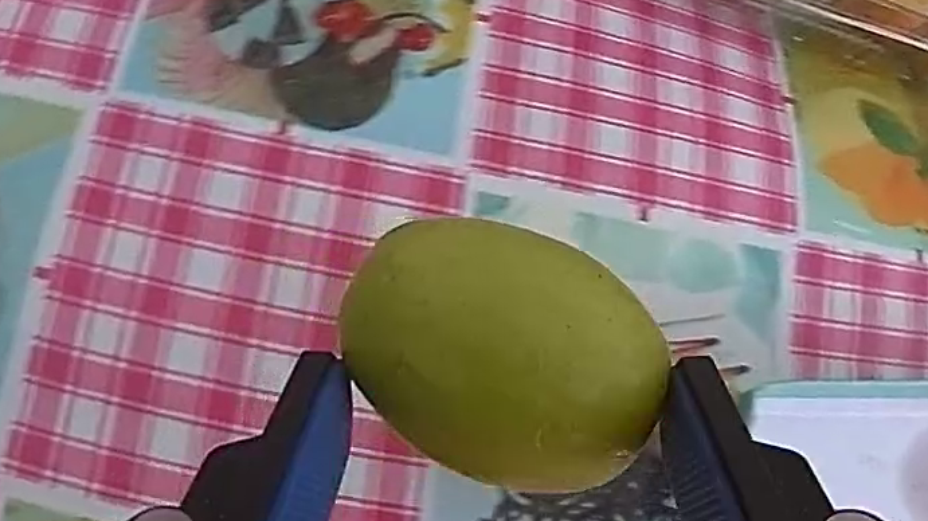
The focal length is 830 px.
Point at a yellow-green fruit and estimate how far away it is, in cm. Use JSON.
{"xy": [500, 351], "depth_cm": 10.7}
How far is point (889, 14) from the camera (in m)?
0.303
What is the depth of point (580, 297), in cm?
11.2
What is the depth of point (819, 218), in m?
0.297
